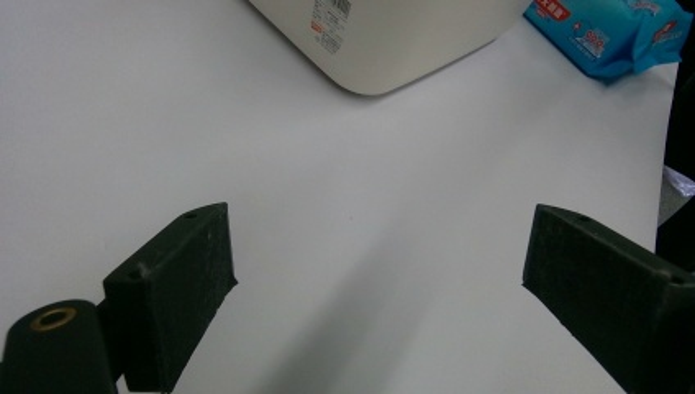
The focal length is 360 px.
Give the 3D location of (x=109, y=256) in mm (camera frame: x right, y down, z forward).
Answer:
(-104, 26, 154)

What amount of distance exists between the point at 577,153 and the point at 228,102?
0.913 feet

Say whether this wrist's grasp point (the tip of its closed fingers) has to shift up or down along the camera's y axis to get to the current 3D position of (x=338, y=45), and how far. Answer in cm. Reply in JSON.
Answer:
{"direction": "up", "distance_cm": 9.9}

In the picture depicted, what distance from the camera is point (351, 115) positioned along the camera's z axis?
243mm

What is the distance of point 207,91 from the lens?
8.59 inches

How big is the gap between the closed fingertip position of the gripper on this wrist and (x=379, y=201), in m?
0.099

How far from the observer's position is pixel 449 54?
275 mm

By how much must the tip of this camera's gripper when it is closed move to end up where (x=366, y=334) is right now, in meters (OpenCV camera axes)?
(-0.001, 0.057, 0.055)

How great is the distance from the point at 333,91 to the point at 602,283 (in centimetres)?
20.9

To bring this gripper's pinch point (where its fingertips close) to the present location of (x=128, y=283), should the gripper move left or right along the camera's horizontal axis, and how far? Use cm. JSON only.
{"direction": "left", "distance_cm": 4.7}

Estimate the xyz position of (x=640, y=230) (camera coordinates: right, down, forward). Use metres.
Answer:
(0.221, 0.025, 0.267)

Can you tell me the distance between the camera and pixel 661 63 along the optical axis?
382 mm

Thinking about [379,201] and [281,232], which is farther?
[379,201]

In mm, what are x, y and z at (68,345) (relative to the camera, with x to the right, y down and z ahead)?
(-41, 22, 52)

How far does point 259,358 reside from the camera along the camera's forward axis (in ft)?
0.492

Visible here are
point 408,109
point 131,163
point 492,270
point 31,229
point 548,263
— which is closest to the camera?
point 548,263

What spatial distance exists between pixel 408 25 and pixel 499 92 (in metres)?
0.154

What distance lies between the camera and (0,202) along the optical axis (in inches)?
6.03

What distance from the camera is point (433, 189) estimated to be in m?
0.228

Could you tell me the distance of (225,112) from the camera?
213 mm

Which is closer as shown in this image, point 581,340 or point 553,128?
point 581,340

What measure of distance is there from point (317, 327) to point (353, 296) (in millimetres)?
24

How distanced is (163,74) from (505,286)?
240 millimetres

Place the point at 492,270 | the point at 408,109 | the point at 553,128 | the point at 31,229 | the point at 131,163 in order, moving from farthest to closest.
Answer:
the point at 553,128 → the point at 408,109 → the point at 492,270 → the point at 131,163 → the point at 31,229

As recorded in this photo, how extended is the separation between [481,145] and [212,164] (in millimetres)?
189

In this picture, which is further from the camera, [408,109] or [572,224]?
[408,109]

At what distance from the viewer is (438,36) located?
226 mm
